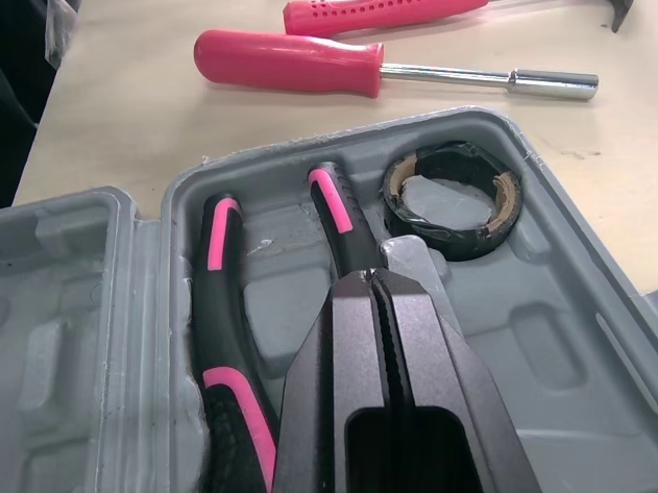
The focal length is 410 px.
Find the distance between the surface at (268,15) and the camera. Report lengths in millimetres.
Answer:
Estimated at 248 millimetres.
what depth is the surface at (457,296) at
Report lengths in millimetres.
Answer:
Close to 123 millimetres.
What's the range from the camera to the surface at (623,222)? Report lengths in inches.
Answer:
About 5.6 inches.
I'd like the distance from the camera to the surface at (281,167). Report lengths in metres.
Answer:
0.143 metres from the camera.
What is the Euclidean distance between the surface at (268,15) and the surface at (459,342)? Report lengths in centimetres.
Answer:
roughly 24.7 centimetres
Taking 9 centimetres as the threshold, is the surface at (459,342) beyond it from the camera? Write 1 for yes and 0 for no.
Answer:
0
